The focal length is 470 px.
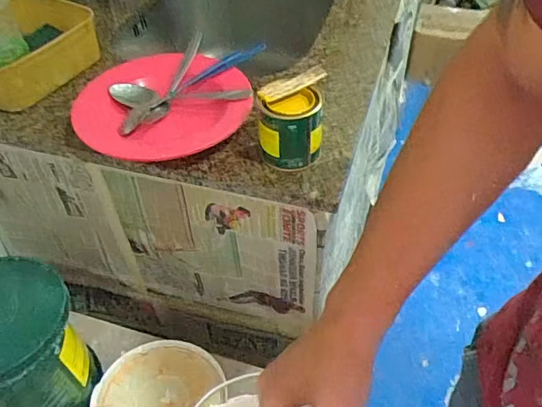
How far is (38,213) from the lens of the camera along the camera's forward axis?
0.78m

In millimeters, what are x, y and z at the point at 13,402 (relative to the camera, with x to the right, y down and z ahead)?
(-285, 220, 523)

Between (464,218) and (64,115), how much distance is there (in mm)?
529

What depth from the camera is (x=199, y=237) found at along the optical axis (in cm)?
68.4

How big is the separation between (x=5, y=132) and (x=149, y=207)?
0.679 feet

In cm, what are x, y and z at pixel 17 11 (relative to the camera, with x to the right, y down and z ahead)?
(-39.7, -30.0, 74.0)

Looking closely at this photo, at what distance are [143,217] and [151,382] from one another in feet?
0.77

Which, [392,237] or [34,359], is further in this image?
[34,359]

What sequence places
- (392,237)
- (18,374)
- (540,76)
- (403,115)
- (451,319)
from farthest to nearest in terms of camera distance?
(403,115) → (451,319) → (18,374) → (392,237) → (540,76)

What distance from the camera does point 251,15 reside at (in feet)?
3.82

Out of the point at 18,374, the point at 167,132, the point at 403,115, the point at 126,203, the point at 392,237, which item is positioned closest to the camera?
the point at 392,237

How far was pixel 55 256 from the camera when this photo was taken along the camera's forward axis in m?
0.87

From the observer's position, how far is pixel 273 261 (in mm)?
661

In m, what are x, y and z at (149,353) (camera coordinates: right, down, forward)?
(-0.179, 0.221, 0.699)

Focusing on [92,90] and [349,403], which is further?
[92,90]

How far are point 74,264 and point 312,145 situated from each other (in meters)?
0.56

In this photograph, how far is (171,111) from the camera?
0.63 m

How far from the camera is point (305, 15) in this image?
1215 mm

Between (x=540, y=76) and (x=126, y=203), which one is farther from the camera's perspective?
(x=126, y=203)

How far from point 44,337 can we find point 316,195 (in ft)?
1.11

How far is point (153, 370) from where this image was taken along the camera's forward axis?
0.69m

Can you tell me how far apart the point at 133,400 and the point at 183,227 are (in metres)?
0.25

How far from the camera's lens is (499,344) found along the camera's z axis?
0.45 metres
